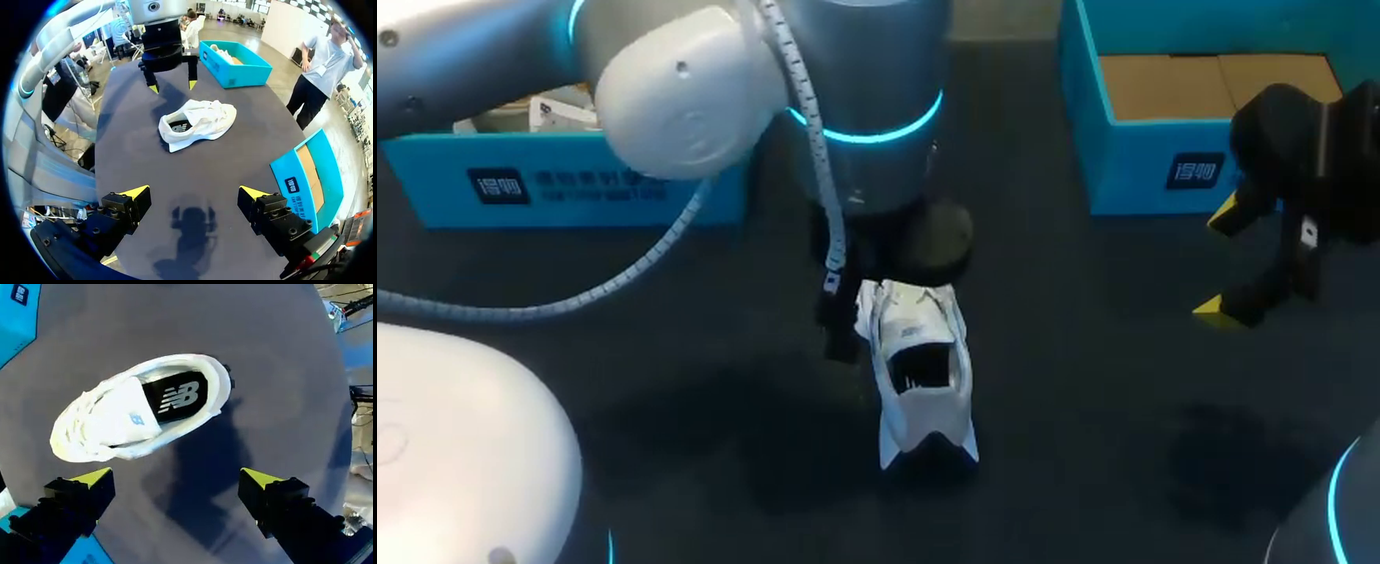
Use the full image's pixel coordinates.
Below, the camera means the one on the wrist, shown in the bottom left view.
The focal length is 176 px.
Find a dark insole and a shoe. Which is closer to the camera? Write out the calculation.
Dark insole: at (178, 396), depth ≈ 22.2 cm
Shoe: at (137, 408), depth ≈ 17.8 cm
Depths: 17.8 < 22.2
Answer: shoe
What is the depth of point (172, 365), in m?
0.187
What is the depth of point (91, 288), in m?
0.267
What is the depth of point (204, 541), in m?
0.276
